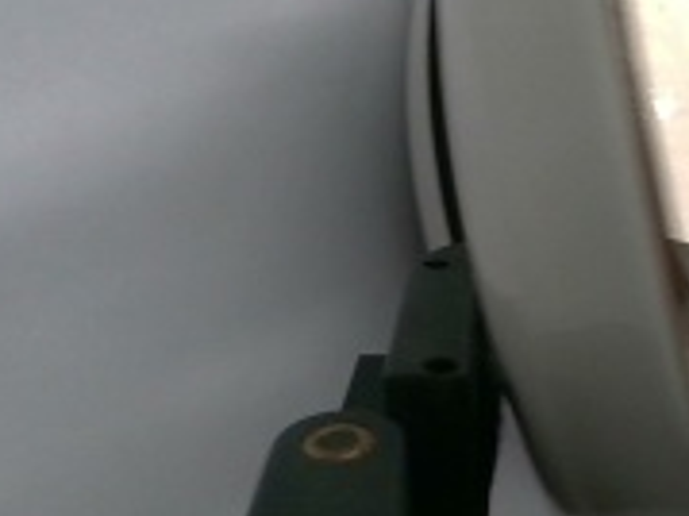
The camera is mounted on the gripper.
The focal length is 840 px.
Give the 3D distance separating the spot at pixel (51,90) and the spot at pixel (198,483). A rough figure will do.
approx 0.06 m
Give the 3D distance separating the spot at pixel (313,144) and the spot at pixel (271,333). A rough figure will do.
approx 0.03 m
Give the 3D distance separating the spot at pixel (332,267) and the spot at pixel (71,290). A rough figure will do.
approx 0.04 m
